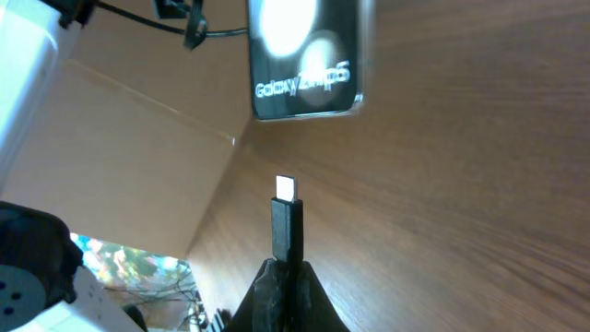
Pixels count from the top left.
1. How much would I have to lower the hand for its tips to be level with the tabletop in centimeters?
26.1 cm
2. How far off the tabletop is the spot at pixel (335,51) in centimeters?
27.0 cm
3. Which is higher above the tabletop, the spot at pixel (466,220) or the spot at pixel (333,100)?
the spot at pixel (333,100)
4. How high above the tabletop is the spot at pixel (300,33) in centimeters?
27.7 cm
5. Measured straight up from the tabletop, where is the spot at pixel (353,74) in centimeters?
26.5 cm
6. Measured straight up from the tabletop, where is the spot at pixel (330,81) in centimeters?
26.6 cm
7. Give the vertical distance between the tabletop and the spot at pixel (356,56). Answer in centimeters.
26.7 cm
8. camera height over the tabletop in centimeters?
32.3 cm
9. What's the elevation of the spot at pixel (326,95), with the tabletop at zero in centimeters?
26.4 cm
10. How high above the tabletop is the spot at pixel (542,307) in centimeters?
0.0 cm
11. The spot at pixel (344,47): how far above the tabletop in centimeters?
27.0 cm
